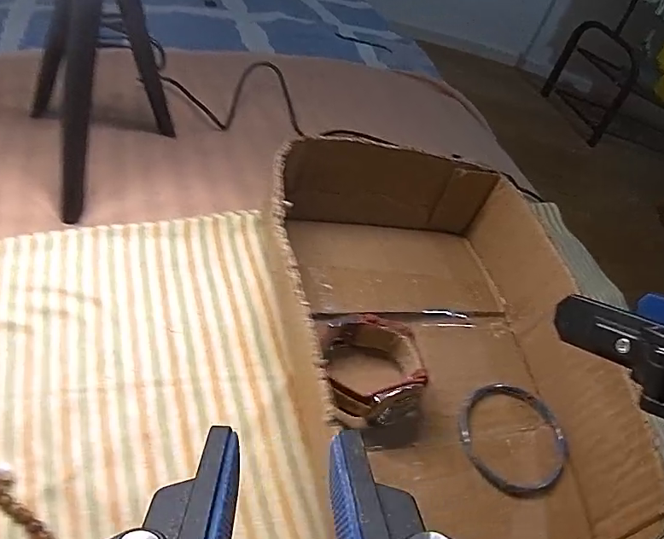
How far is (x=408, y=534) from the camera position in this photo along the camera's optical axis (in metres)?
0.081

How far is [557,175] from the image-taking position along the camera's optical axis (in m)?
1.386

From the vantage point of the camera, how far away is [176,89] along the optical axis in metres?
0.432

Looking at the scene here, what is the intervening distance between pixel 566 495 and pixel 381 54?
1.925ft

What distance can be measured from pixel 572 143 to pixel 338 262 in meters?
1.561

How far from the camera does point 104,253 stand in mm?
282

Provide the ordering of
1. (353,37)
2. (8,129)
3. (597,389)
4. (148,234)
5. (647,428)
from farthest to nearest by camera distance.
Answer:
(353,37), (8,129), (148,234), (597,389), (647,428)

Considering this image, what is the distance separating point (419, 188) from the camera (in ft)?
1.156

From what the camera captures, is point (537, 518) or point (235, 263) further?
point (235, 263)

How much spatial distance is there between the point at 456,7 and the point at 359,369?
5.999 ft

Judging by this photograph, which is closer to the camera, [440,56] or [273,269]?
[273,269]

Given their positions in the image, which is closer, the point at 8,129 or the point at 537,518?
the point at 537,518

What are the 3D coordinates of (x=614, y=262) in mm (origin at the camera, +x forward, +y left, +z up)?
(1179, -707, 30)

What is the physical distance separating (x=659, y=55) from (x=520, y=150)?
983 millimetres

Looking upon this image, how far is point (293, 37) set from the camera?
0.623m

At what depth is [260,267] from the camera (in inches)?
12.27

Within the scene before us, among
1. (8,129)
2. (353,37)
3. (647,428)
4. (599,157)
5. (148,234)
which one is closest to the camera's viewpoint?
(647,428)

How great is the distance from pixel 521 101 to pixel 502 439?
1672 mm

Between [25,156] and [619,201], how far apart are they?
1.564 m

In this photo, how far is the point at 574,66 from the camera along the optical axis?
2.010 metres

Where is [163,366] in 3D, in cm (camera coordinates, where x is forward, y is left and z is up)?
(24.6, 8.2, -4.7)

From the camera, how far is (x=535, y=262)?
328mm

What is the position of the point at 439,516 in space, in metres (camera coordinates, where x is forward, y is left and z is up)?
(0.229, -0.054, -0.117)
